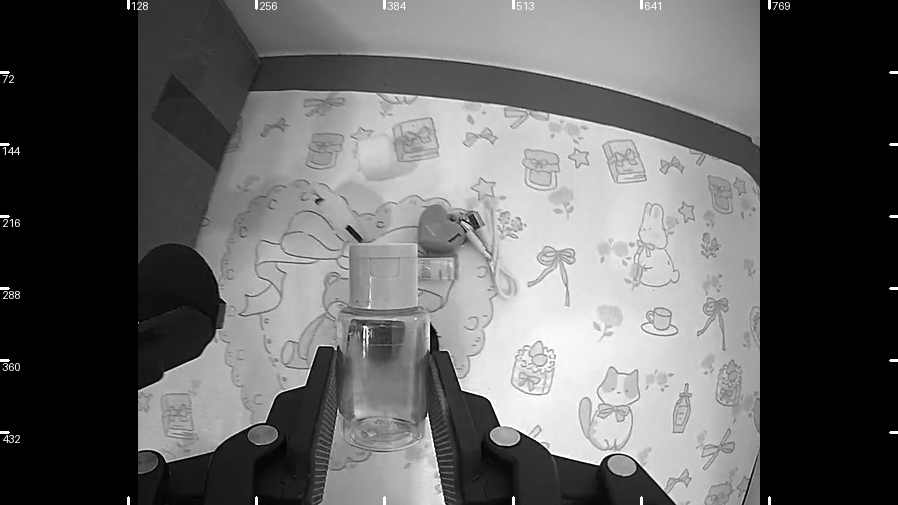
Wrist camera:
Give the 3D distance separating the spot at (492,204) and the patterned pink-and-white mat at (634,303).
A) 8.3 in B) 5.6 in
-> B) 5.6 in
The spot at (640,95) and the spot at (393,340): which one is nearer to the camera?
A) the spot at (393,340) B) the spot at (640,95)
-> A) the spot at (393,340)
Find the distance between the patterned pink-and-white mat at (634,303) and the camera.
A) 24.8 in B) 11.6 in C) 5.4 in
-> B) 11.6 in
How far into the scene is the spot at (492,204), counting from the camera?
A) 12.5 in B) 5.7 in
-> A) 12.5 in
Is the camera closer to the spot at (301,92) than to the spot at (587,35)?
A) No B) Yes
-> A) No
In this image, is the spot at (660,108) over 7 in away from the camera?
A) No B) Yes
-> B) Yes
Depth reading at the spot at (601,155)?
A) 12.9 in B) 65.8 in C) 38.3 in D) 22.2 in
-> A) 12.9 in
